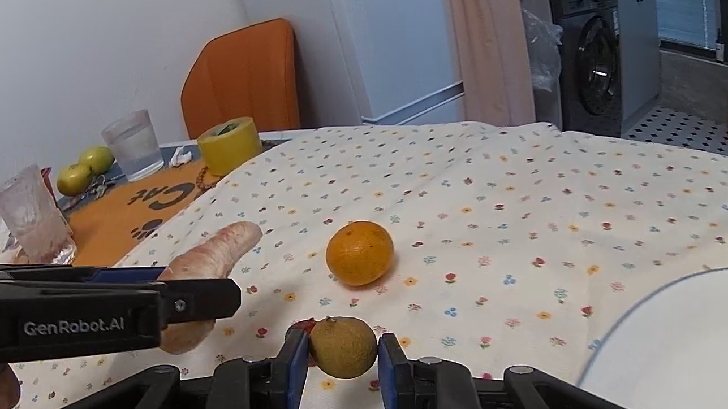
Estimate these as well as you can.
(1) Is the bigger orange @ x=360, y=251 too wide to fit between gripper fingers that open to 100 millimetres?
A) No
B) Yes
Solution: A
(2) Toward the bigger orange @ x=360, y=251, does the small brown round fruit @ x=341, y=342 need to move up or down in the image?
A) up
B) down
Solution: A
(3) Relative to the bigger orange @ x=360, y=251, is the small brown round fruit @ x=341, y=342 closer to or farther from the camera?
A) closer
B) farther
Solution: A
